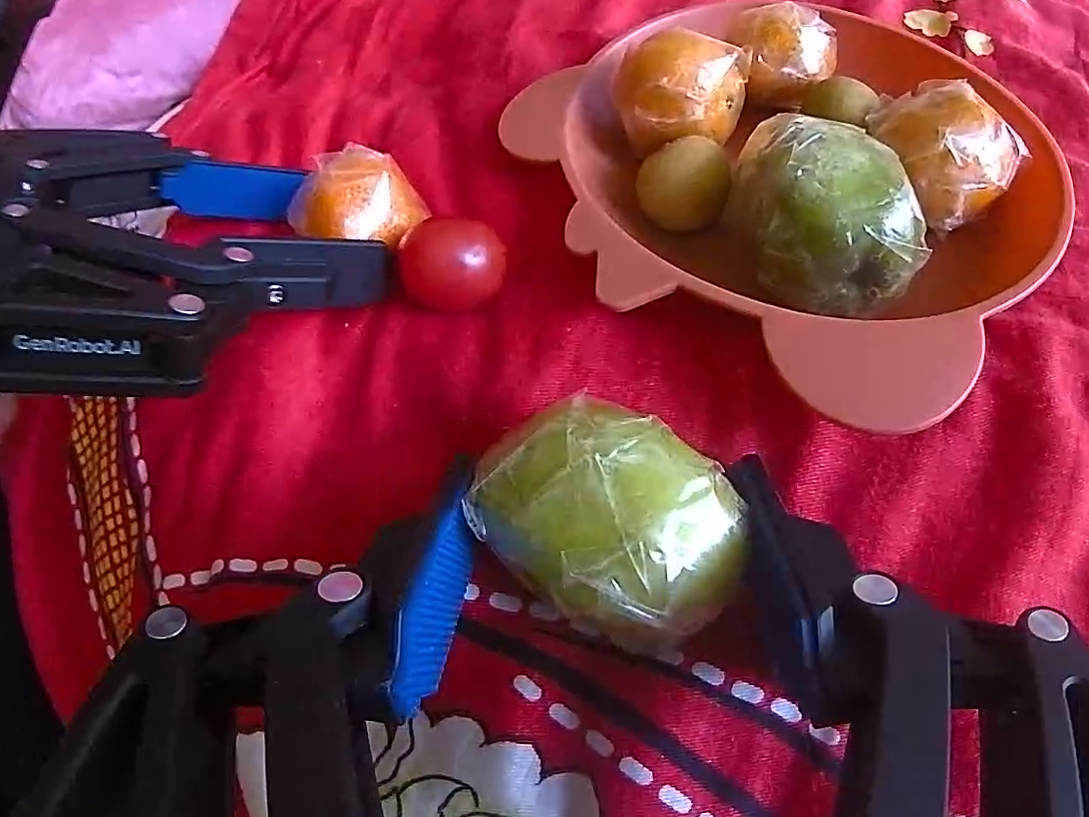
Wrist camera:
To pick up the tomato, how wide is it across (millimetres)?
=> 30 mm
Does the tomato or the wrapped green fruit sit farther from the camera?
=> the tomato
